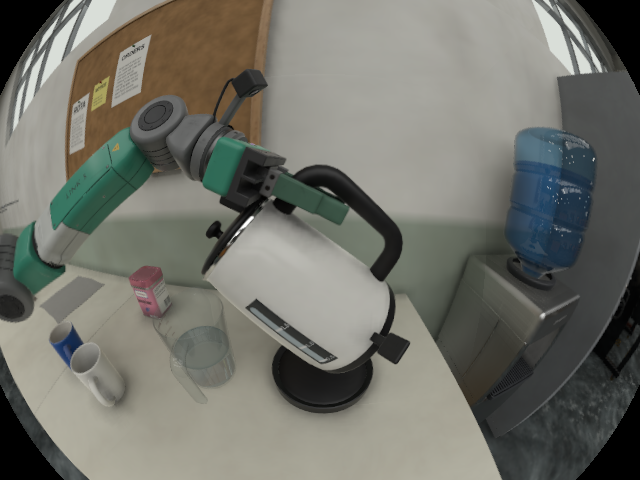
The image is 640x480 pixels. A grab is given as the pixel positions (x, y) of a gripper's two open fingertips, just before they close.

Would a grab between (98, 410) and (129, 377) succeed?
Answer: No

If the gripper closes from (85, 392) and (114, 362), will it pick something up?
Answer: Yes

